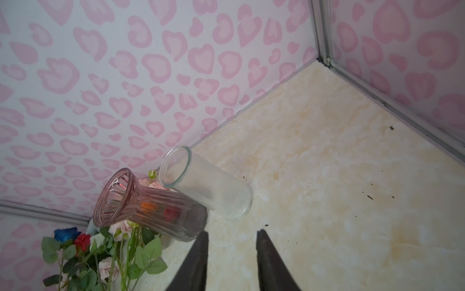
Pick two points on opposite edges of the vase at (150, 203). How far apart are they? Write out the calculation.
Real span ≈ 22.6 cm
Endpoints: (99, 195), (206, 213)
Span in the image = √((206 - 99)² + (213 - 195)²) = 109 px
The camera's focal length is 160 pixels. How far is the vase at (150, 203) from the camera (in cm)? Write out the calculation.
Distance = focal length × real span / span in the image = 160 × 22.6 / 109 = 33.2 cm
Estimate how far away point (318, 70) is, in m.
0.444
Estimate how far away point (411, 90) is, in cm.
31.1
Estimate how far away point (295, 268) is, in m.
0.273
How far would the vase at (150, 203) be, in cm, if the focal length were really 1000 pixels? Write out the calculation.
Distance = focal length × real span / span in the image = 1000 × 22.6 / 109 = 207.3 cm
